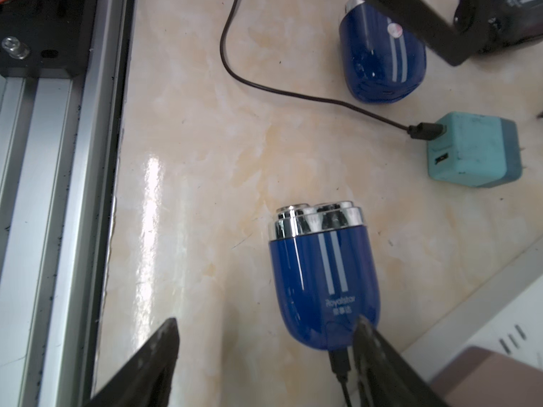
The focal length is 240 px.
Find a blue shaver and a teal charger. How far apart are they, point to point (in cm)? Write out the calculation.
Blue shaver: at (321, 258), depth ≈ 12.0 cm
Teal charger: at (474, 155), depth ≈ 15.1 cm
Gap in the image plane ≈ 11.7 cm
Depth gap = 15.1 - 12.0 = 3.1 cm
Distance = √(gap in the image plane² + depth gap²) = √(11.7² + 3.1²) = 12.1 cm
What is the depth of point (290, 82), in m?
0.179
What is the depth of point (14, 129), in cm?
15.2
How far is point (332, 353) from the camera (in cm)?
12.0
